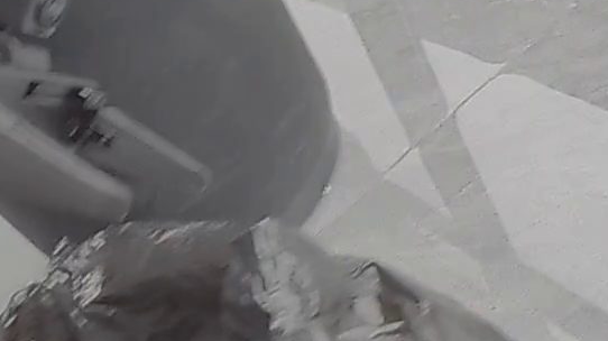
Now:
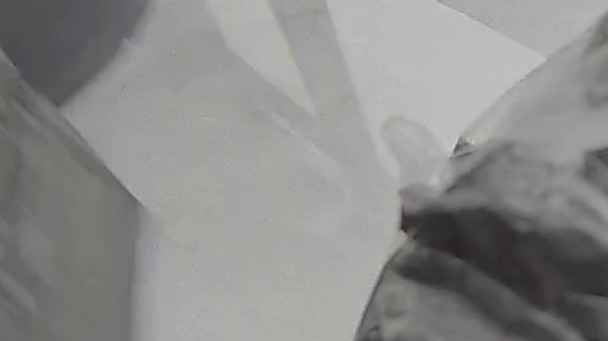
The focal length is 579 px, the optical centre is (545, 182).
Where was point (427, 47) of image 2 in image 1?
out of view
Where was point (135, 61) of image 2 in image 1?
[324, 208]
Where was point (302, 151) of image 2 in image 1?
[536, 296]
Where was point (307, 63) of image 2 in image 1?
[518, 197]
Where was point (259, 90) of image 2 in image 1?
[471, 231]
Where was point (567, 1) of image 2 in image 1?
out of view
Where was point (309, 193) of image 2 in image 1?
out of view
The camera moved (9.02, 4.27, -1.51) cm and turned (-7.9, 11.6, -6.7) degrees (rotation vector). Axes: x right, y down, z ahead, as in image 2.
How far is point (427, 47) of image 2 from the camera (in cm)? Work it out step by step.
In image 1: out of view, so can't triangulate
Depth by eye ≈ 48.8 cm
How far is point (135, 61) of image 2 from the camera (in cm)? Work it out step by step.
In image 1: (324, 208)
Lens distortion: too large to triangulate
Depth by eye ≈ 47.4 cm
